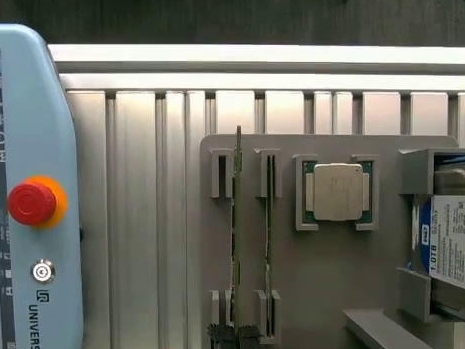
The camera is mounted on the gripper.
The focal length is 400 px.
Operator: What distance separates the square silver CPU chip near (337, 187) from the camera?
Robot: about 0.300 meters
Operator: Could a parallel gripper set to 0.08 meters close around the square silver CPU chip near (337, 187)? Reply YES or NO.
Robot: YES
